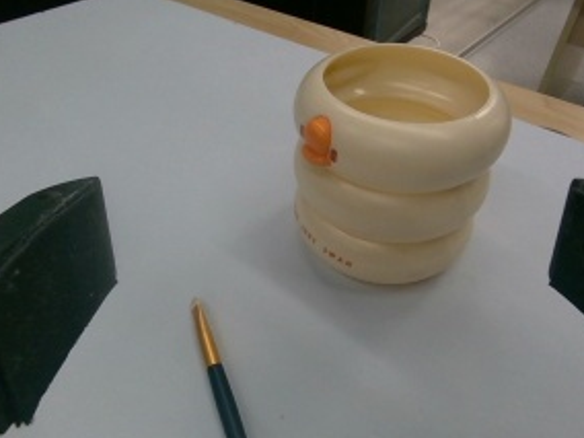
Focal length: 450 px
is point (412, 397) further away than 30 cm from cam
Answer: No
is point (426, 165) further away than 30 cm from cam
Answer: No
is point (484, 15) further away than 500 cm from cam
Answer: No
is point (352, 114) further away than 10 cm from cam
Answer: Yes
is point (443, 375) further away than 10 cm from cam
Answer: Yes
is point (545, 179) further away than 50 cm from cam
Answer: No
